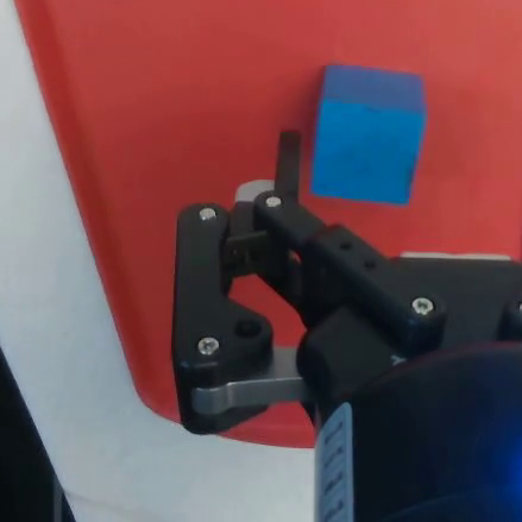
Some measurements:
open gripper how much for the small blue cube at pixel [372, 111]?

approximately 4.5 cm

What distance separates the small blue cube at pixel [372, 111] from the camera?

approximately 30.3 cm

